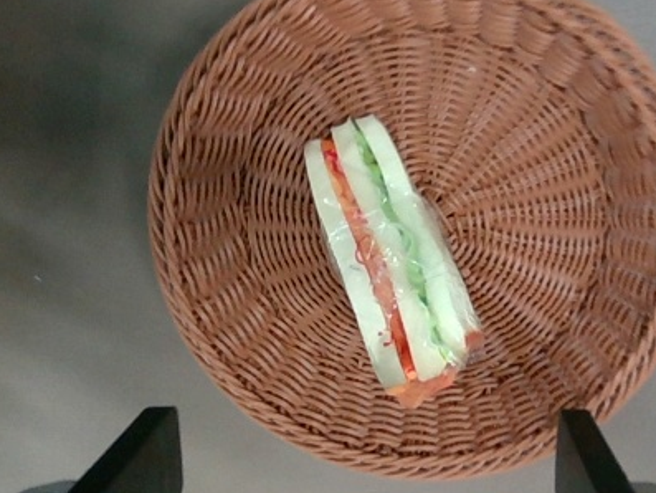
By true physical size, the smaller of the basket located at (582, 105) and the sandwich located at (390, 258) is the sandwich.
Carrying the basket located at (582, 105) to the sandwich located at (390, 258) means a horizontal move to the left in the frame.
Toward the basket located at (582, 105), the sandwich located at (390, 258) must move in the image in this vertical direction: up.
